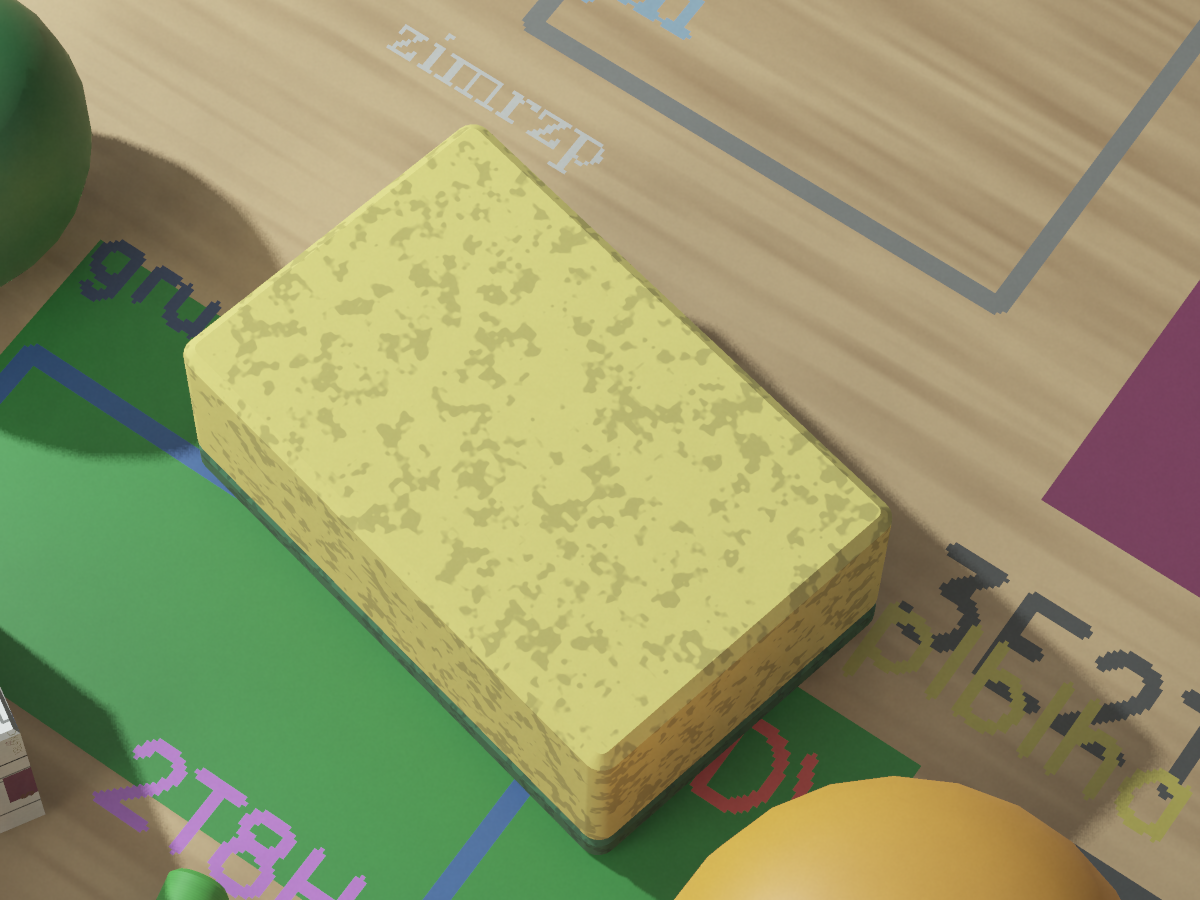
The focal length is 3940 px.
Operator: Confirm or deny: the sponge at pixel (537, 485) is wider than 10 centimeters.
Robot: No.
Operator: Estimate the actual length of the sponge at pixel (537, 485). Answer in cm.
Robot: 10.8 centimeters.
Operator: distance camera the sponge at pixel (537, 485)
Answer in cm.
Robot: 63.1 centimeters.
